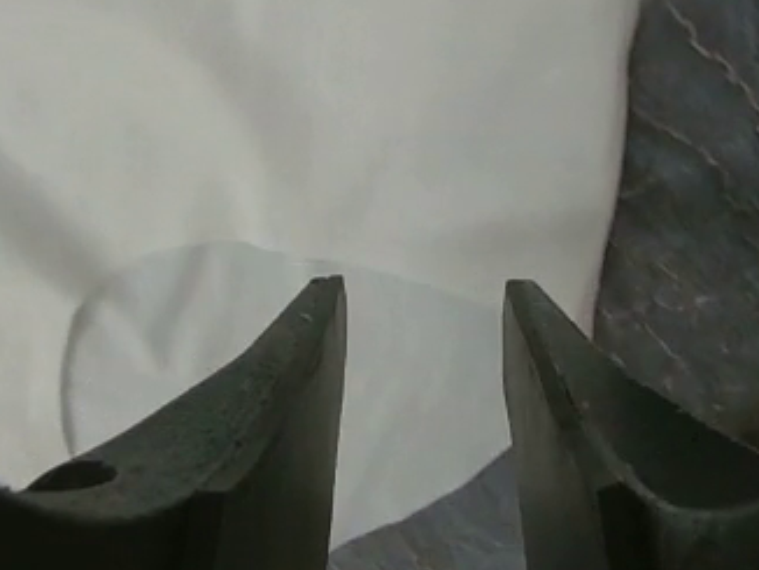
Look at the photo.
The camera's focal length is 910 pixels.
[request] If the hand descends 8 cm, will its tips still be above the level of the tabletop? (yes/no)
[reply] no
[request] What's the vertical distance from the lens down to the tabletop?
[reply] It's 16.8 cm up.
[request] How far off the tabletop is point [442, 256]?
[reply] Its height is 0.0 cm.
